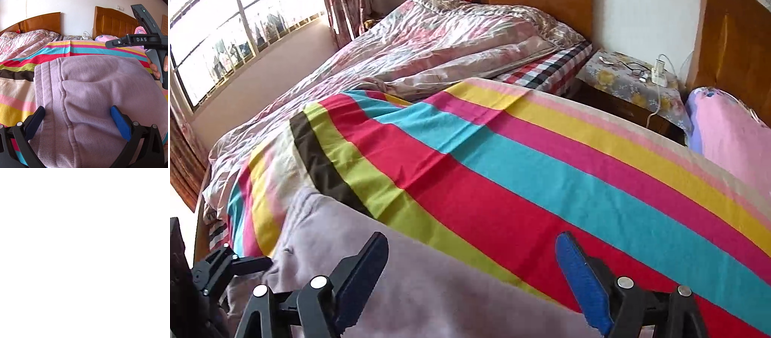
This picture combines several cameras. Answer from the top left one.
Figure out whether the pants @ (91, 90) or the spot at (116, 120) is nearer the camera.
The spot at (116, 120).
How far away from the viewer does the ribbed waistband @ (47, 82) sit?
11.8 centimeters.
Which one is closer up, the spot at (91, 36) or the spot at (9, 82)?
The spot at (9, 82).
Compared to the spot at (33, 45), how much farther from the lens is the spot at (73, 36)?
50.5 centimeters.
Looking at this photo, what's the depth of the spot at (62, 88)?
11.0 centimeters.
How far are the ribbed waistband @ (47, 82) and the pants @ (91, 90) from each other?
7.0 centimeters.
